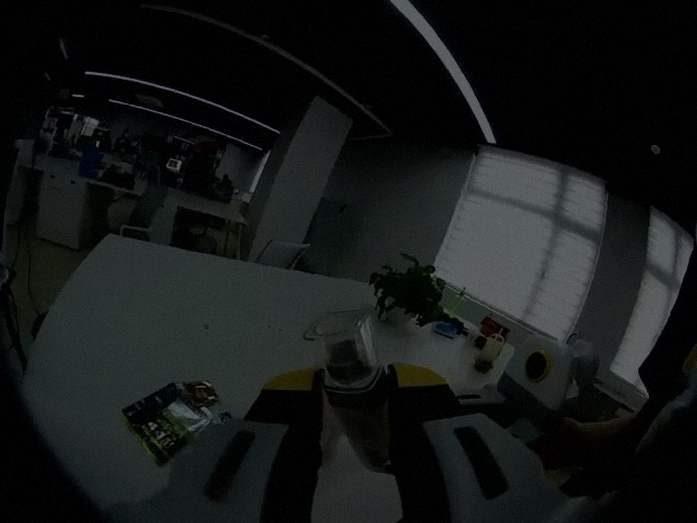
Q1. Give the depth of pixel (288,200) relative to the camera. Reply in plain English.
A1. 2.9 m, roughly.

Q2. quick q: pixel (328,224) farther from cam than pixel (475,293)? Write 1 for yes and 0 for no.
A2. 1

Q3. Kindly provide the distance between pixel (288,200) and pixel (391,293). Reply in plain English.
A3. Best guess: 2.3 m.

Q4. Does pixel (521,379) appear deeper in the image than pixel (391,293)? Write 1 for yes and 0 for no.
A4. 0

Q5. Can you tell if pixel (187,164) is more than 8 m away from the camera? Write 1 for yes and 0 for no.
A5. 0

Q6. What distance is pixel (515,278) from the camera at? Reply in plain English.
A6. The depth is 1.9 m.

